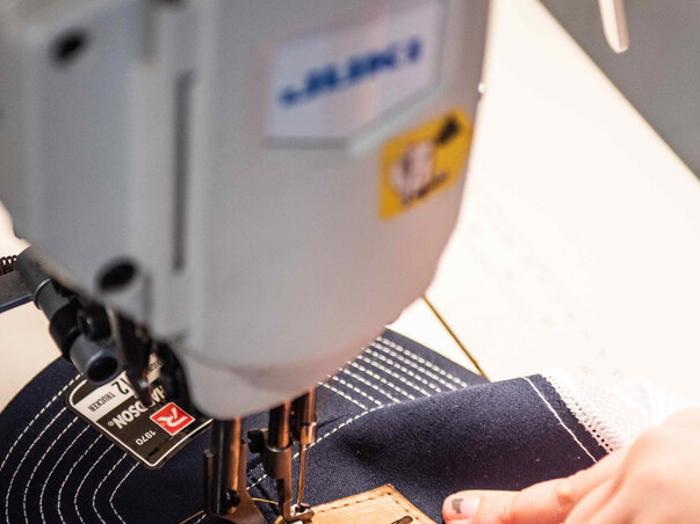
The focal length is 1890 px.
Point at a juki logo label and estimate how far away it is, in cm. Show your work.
Pixel: (353, 72)
Opposite edges: (279, 99), (423, 45)
Size in the image = √((423 - 279)² + (99 - 45)²) = 154 px
Real size ≈ 4.0 cm
Distance = focal length × real size / size in the image = 1890 × 4.0 / 154 = 49.1 cm
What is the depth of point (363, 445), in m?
0.691
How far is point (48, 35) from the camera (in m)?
0.463
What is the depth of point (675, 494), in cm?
59.3
